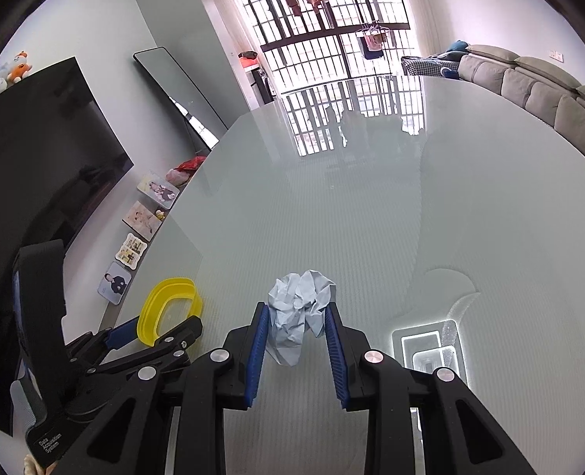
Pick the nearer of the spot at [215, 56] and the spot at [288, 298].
the spot at [288, 298]
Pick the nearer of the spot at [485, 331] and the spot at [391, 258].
the spot at [485, 331]
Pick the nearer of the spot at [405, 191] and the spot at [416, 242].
the spot at [416, 242]
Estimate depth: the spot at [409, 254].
0.184 m
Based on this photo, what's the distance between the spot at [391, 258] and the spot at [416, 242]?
0.028 m
